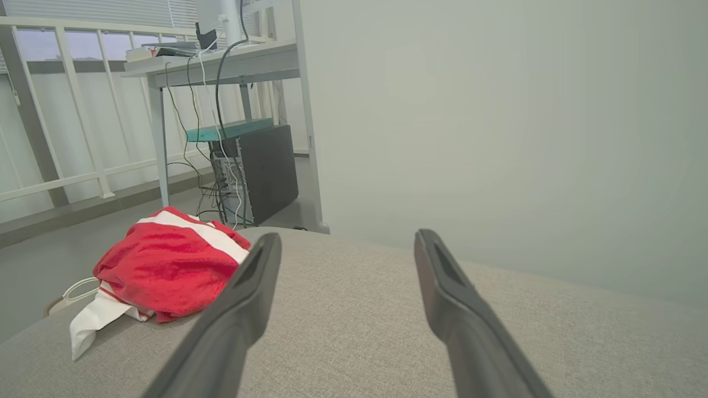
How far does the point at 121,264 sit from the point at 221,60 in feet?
2.696

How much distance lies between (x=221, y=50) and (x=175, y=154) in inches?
71.09

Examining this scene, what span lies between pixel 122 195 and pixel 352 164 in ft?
6.584

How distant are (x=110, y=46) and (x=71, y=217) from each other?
1120 millimetres

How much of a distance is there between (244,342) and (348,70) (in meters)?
0.804

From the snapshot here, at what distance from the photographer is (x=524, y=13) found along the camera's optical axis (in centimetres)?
58.8

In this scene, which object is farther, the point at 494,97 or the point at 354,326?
the point at 494,97

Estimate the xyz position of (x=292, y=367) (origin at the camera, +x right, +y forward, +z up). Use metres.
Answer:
(-0.055, 0.294, -0.153)

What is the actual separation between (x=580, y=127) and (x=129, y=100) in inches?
102.23

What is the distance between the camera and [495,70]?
63.8 centimetres

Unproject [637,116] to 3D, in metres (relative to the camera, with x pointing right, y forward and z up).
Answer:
(0.458, 0.546, 0.134)

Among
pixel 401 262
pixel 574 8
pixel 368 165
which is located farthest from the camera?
pixel 368 165

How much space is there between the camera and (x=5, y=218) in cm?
179.2

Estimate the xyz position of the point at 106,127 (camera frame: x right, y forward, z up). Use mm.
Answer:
(-1624, 2144, 468)

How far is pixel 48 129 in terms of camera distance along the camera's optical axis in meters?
1.898

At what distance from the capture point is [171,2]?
2.490m

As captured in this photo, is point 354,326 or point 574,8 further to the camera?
point 574,8

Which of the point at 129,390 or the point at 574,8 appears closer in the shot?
the point at 129,390

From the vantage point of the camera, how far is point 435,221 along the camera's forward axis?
79.4 centimetres

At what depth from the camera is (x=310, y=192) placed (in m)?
2.222

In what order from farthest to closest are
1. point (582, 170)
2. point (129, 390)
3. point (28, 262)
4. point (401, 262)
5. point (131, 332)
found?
point (28, 262) > point (582, 170) > point (401, 262) > point (131, 332) > point (129, 390)

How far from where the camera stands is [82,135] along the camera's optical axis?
2.040 meters

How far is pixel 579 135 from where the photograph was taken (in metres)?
0.597
